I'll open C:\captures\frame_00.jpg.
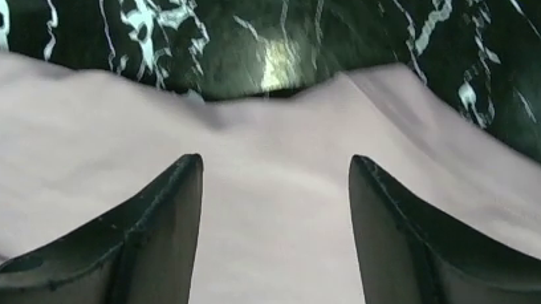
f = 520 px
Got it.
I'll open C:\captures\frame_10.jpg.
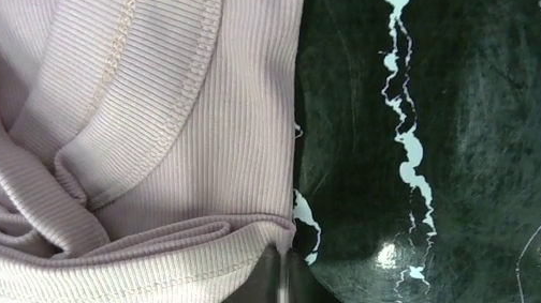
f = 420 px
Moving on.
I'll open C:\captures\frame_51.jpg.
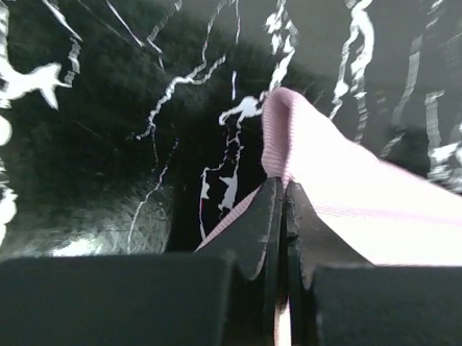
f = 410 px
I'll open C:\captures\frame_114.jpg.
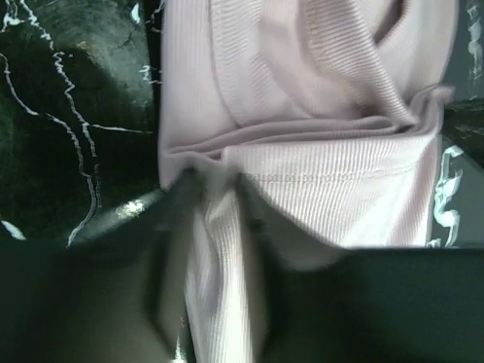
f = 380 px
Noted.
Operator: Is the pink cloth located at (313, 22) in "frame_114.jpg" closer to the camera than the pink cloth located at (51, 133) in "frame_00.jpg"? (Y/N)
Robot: Y
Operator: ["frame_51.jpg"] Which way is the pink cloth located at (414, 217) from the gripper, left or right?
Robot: right
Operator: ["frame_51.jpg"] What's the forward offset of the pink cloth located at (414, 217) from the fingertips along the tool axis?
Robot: 1.1 in
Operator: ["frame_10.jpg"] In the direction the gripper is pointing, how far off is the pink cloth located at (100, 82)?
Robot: 1.2 in
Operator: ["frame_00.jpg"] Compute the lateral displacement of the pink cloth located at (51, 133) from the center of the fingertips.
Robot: left 5.2 in
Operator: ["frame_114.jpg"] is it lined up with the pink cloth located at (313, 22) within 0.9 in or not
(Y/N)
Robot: N
